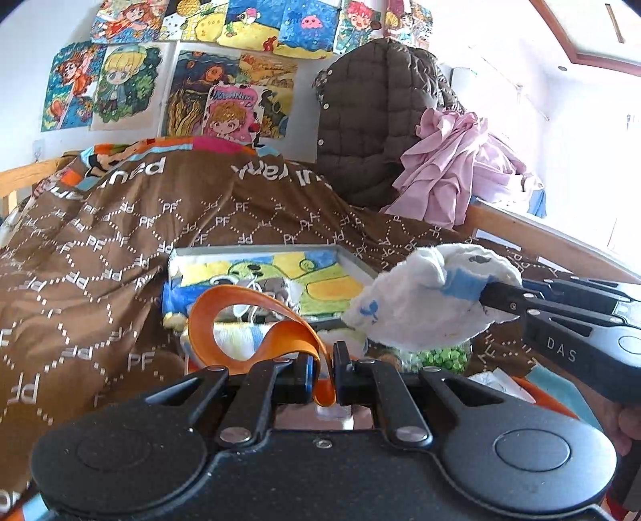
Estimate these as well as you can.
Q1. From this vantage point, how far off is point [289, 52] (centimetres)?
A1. 101 cm

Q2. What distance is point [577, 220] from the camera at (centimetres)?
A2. 208 cm

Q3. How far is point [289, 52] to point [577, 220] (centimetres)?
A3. 283 cm

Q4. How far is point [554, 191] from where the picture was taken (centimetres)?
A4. 223 cm

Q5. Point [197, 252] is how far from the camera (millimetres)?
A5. 515 mm

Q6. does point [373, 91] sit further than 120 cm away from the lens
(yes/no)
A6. no

